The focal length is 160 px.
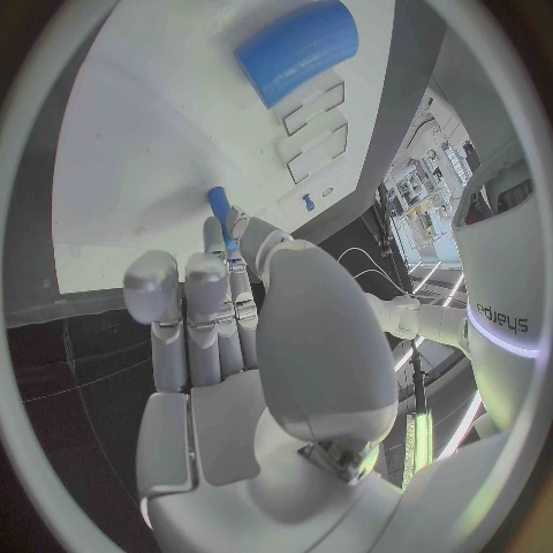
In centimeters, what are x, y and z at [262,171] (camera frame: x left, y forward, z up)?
(0.9, 14.7, 8.7)

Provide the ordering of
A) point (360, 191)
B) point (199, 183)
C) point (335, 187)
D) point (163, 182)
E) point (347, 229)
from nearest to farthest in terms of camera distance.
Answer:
1. point (163, 182)
2. point (199, 183)
3. point (335, 187)
4. point (360, 191)
5. point (347, 229)

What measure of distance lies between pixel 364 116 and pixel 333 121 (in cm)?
6.2

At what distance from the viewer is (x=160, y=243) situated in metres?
0.150

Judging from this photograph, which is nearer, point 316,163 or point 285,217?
point 316,163

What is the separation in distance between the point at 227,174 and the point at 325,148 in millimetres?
98

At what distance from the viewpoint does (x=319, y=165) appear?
0.151 meters

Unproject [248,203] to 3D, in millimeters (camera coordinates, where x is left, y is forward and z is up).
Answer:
(28, 185, 72)

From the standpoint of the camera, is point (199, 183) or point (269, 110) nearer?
point (269, 110)

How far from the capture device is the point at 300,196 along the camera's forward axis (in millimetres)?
224

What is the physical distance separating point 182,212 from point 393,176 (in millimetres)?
3410

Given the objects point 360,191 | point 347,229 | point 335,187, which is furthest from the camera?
point 347,229

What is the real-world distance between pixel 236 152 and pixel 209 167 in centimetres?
2.5

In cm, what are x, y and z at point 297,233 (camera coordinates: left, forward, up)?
(-6.8, 38.5, 8.6)

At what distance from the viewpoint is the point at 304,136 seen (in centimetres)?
11.3

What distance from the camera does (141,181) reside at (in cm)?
8.2

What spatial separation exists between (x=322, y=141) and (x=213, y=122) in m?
0.097

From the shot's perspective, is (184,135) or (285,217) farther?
(285,217)

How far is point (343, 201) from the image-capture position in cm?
34.1

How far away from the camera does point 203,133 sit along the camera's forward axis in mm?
84

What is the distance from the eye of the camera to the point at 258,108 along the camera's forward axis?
0.284ft

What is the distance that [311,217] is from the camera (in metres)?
0.330

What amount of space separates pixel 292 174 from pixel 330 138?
0.159 feet
